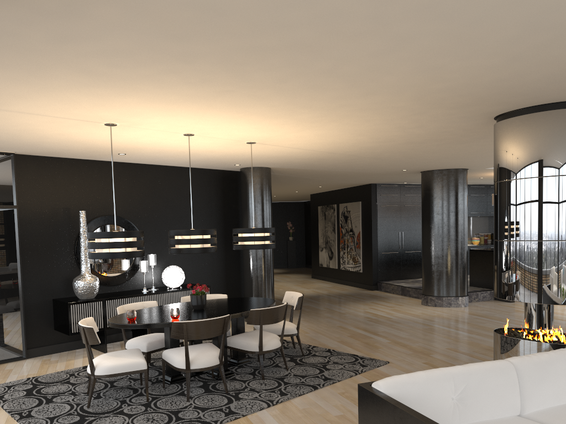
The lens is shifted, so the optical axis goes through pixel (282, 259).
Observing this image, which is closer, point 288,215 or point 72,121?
point 72,121

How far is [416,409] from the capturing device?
2721 mm

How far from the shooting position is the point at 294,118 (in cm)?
480

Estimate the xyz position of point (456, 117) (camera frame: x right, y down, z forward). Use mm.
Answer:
(1753, -1427, 4937)

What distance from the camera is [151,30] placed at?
8.49 ft

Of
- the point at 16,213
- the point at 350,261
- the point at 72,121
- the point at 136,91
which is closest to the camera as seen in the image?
the point at 136,91

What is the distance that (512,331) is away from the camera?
5113 mm

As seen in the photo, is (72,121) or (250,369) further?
(250,369)

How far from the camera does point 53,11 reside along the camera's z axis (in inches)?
92.4

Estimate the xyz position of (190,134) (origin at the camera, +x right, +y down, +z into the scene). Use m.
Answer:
(-1.03, -1.38, 5.42)

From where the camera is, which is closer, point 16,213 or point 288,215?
point 16,213

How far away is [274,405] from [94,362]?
1.79m

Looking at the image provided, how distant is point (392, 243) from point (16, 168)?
29.2 feet

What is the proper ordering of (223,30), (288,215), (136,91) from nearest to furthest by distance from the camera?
(223,30) < (136,91) < (288,215)

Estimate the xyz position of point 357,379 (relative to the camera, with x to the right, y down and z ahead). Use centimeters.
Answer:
(81, 132, 533)

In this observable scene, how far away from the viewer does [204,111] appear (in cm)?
439

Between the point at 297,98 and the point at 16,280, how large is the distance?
4663mm

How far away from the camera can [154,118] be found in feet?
15.2

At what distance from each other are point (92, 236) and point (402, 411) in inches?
135

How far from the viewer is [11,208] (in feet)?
20.9

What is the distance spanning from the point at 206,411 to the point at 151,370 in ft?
5.25

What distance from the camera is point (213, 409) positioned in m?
4.50

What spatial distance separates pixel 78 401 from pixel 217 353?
1.43 metres
